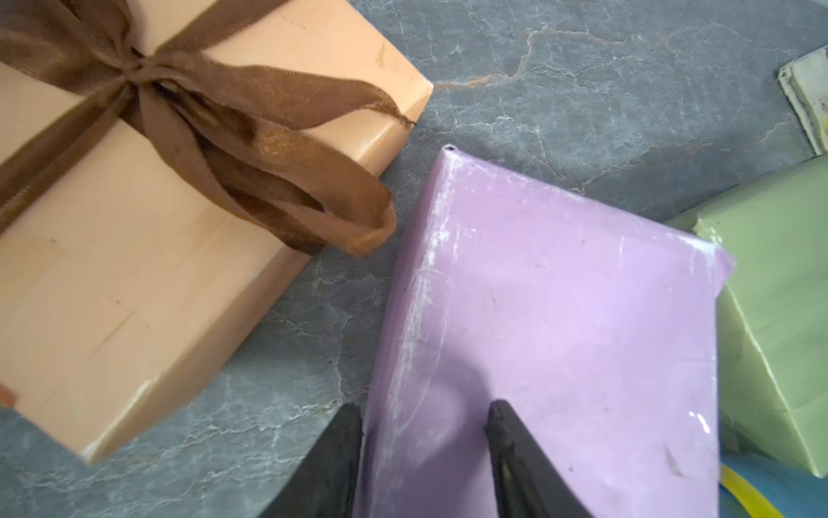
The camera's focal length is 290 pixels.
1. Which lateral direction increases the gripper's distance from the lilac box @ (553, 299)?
left
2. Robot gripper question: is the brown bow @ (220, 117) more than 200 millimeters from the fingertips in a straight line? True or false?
False
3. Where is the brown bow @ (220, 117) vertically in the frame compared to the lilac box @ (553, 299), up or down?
up
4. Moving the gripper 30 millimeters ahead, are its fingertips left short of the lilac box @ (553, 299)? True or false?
False
